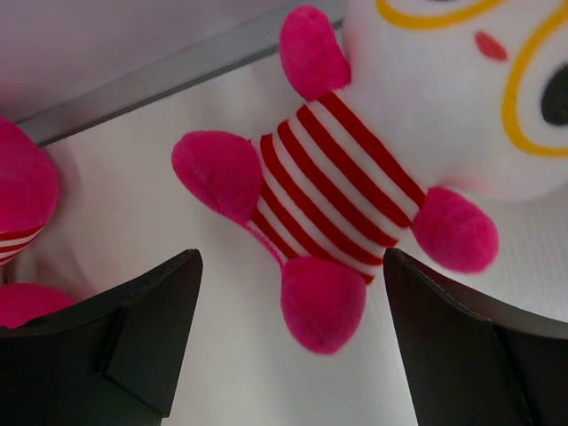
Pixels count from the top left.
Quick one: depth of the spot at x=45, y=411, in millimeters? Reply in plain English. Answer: From where the picture was taken, the spot at x=45, y=411 is about 62 millimeters away.
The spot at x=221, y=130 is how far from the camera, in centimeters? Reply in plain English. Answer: The spot at x=221, y=130 sits 21.6 centimeters from the camera.
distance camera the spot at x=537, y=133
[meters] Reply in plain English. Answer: Measured from the camera, the spot at x=537, y=133 is 0.116 meters away.
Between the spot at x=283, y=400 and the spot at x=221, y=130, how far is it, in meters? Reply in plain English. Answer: The actual distance between the spot at x=221, y=130 and the spot at x=283, y=400 is close to 0.176 meters.
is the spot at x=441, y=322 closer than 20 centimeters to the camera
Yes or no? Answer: Yes.
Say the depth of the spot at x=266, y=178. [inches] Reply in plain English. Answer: The depth of the spot at x=266, y=178 is 5.9 inches.
